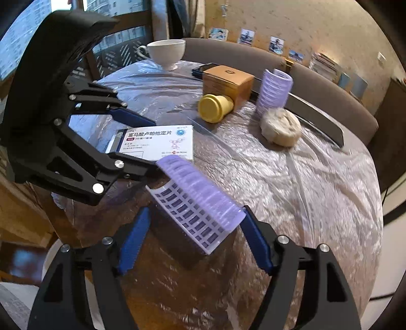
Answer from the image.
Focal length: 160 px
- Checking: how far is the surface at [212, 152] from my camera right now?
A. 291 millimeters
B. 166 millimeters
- B. 166 millimeters
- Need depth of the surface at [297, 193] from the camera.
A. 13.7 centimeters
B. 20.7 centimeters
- A. 13.7 centimeters
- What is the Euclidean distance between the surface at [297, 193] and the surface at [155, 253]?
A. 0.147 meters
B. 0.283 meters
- A. 0.147 meters
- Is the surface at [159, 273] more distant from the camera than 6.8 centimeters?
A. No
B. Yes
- B. Yes
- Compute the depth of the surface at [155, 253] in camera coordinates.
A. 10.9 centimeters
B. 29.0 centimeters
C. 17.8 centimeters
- A. 10.9 centimeters
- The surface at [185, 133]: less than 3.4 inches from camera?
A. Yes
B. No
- B. No
